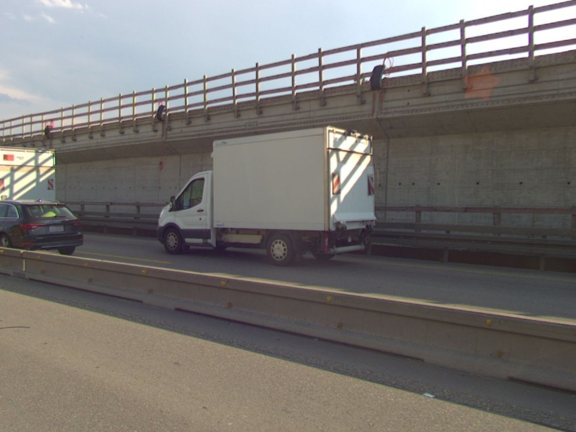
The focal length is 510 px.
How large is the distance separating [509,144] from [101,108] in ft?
60.1

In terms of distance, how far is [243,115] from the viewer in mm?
18919

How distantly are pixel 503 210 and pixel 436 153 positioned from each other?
310 cm

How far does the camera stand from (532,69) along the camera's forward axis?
43.6 ft

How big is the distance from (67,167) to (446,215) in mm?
21622

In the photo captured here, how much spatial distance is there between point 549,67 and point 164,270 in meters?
10.6

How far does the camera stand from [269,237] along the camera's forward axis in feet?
38.8

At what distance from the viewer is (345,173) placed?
403 inches

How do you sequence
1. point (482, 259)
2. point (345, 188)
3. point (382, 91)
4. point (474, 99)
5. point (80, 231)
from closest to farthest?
point (345, 188) < point (80, 231) < point (482, 259) < point (474, 99) < point (382, 91)

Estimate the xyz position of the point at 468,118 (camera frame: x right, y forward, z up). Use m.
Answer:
(5.05, 14.81, 2.67)

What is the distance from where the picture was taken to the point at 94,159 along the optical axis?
26039mm

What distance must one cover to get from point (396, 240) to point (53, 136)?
2197 centimetres

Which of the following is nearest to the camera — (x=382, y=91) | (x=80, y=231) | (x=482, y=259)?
(x=80, y=231)

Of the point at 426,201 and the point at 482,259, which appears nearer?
the point at 482,259

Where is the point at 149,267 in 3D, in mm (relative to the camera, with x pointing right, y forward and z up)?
(-2938, 10539, -1066)

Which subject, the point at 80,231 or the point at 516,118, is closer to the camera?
the point at 80,231

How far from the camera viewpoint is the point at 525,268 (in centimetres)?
1158

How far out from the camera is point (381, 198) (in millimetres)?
11604

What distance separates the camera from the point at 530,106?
13.7 m

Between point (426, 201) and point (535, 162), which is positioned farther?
point (426, 201)

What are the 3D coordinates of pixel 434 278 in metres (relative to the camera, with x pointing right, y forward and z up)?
(2.69, 9.78, -1.11)

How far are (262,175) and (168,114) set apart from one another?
11.7 meters

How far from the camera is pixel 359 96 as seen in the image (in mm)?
16036
